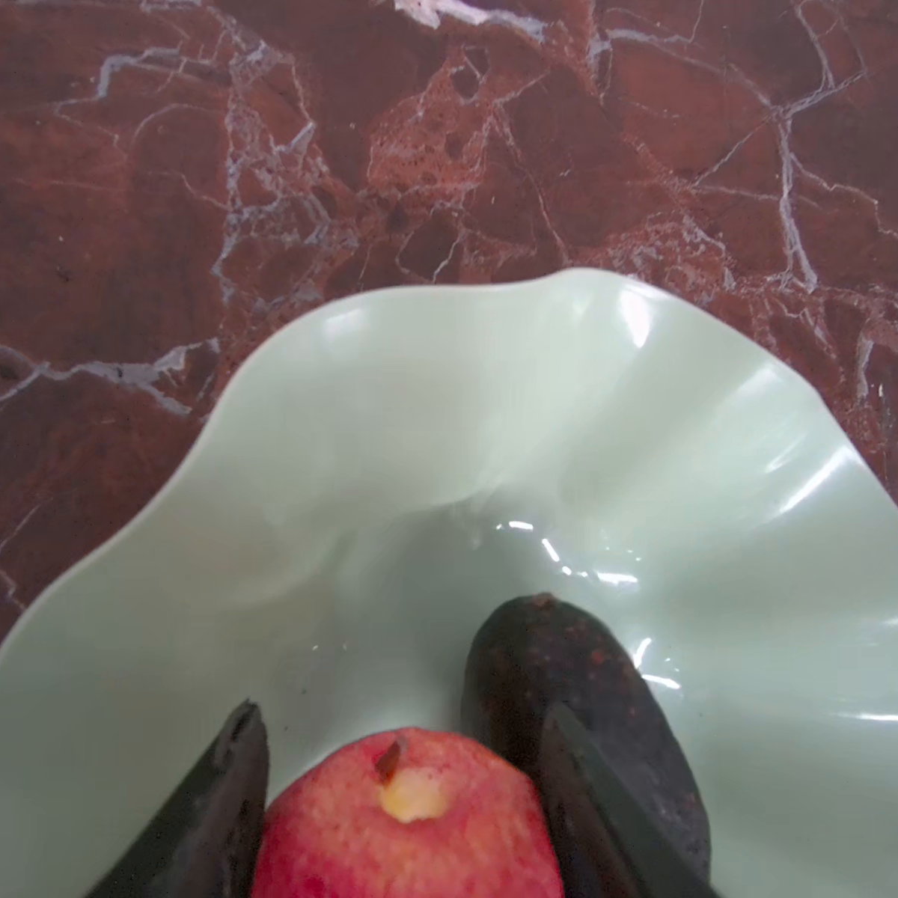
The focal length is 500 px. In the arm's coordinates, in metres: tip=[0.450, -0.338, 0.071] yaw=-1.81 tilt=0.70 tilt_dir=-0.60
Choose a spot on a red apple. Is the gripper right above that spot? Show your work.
Red apple: at (414, 818)
Spot straight below the gripper: (399, 739)
Offset right in the image ~ -0.002 m
Offset up in the image ~ -0.006 m
Image right, in the arm's axes = (cos(yaw), sin(yaw)) = (cos(-1.81), sin(-1.81)) = (-0.237, -0.972)
Image up, in the arm's axes = (-sin(yaw), cos(yaw)) = (0.972, -0.237)
Move = offset right * image right + offset up * image up = -0.002 * (-0.237, -0.972) + (-0.006) * (0.972, -0.237) = (-0.005, 0.003) m
Target = tip + move = (0.450, -0.338) + (-0.005, 0.003) = (0.445, -0.335) m
Distance to move = sqrt((-0.005)**2 + 0.003**2) = 0.006 m
Lined up (within 0.02 m)? 0.006 < 0.02, so yes
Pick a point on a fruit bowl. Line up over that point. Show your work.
Fruit bowl: at (453, 450)
Spot straight below the gripper: (399, 739)
Offset right in the image ~ 0.022 m
Offset up in the image ~ 0.056 m
Image right, in the arm's axes = (cos(yaw), sin(yaw)) = (cos(-1.81), sin(-1.81)) = (-0.237, -0.972)
Image up, in the arm's axes = (-sin(yaw), cos(yaw)) = (0.972, -0.237)
Move = offset right * image right + offset up * image up = 0.022 * (-0.237, -0.972) + 0.056 * (0.972, -0.237) = (0.049, -0.035) m
Target = tip + move = (0.450, -0.338) + (0.049, -0.035) = (0.499, -0.373) m
Distance to move = sqrt(0.049**2 + (-0.035)**2) = 0.060 m
Lined up before moving (within 0.02 m)? 0.060 >= 0.02, so no
